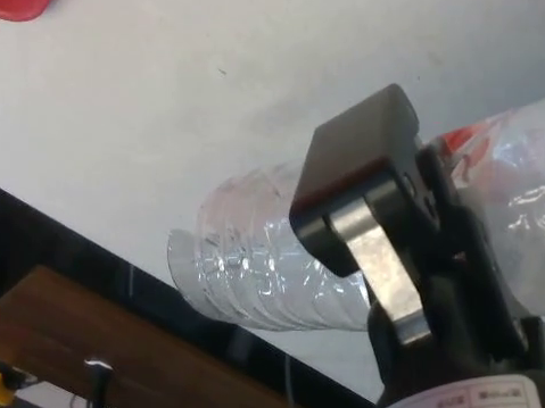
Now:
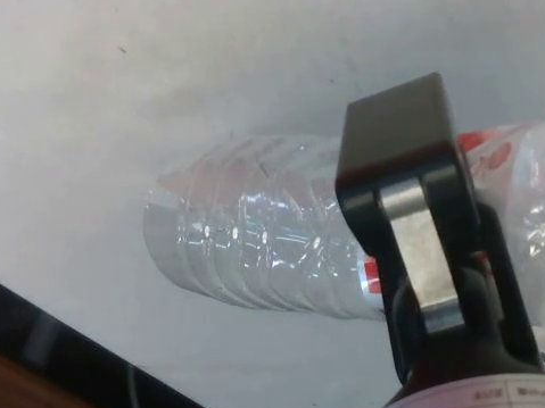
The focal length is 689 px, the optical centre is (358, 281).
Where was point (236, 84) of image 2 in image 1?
[327, 92]
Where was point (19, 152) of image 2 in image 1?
[159, 171]
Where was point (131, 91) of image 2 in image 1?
[237, 108]
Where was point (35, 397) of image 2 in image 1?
[221, 379]
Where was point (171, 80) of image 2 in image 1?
[269, 94]
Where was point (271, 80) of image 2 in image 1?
[359, 84]
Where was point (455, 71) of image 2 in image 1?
out of view
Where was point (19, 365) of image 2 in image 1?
[204, 352]
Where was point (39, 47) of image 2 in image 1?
[154, 76]
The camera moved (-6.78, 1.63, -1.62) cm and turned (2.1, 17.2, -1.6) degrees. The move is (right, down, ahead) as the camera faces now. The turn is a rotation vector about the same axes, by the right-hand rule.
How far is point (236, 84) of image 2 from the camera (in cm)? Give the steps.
In image 1: (327, 92)
Lens distortion: small
Corrected for the turn = (327, 92) rotated by (-2.1, -17.2, 1.6) degrees = (117, 105)
Shift in x = 117 - 236 = -119 px
Pixels from centre = 117 - 358 = -241 px
Depth = (focal length · move right - pixels from centre · move ahead) / shift = (689 · (-6.78) - (-241) · (-1.62)) / (-119) = (-4671.42 - 390.42) / (-119) = -5061.84 / (-119) = 42.5 cm
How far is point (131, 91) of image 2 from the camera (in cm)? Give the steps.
In image 1: (237, 108)
Lens distortion: small
Corrected for the turn = (237, 108) rotated by (-2.1, -17.2, 1.6) degrees = (12, 111)
Shift in x = 12 - 131 = -119 px
Pixels from centre = 12 - 358 = -346 px
Depth = (focal length · move right - pixels from centre · move ahead) / shift = (689 · (-6.78) - (-346) · (-1.62)) / (-119) = (-4671.42 - 560.52) / (-119) = -5231.94 / (-119) = 44.0 cm
